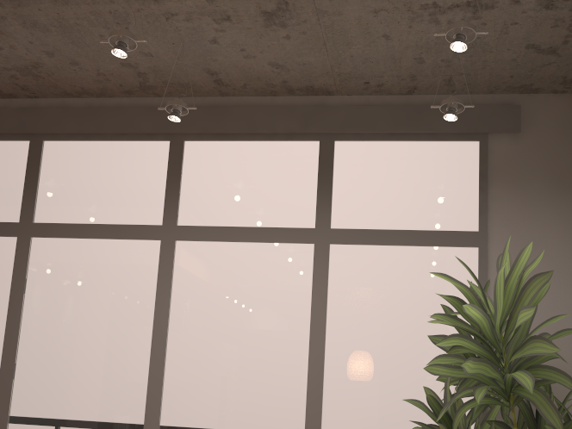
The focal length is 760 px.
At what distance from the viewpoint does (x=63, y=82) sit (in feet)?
16.8

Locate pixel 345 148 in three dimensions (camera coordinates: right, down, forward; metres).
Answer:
(0.39, -0.43, 4.96)

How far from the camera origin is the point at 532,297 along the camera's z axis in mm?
2969

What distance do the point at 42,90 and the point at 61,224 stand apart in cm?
94

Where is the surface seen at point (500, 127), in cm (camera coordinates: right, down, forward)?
(134, -54, 478)

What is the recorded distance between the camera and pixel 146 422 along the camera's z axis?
4.73 metres

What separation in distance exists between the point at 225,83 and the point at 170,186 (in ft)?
2.52

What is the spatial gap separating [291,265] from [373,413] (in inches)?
41.1

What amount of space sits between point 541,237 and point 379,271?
1006mm

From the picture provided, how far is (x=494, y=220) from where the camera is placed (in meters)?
4.69

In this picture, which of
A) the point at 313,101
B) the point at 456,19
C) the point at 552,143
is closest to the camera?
the point at 456,19

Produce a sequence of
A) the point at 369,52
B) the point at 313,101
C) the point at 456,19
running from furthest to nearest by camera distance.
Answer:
the point at 313,101 > the point at 369,52 > the point at 456,19

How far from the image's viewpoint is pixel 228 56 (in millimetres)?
4595

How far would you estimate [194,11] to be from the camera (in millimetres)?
4095

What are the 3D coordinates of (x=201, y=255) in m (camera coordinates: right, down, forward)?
(-0.55, 0.27, 4.95)

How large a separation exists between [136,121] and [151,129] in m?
0.12

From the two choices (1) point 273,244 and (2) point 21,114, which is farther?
(2) point 21,114

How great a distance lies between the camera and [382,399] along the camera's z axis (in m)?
4.53

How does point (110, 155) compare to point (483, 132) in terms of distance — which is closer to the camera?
point (483, 132)

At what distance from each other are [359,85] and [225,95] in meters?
0.92

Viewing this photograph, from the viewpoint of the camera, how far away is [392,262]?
15.5ft

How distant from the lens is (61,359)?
4932 mm

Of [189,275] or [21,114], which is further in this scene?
[21,114]
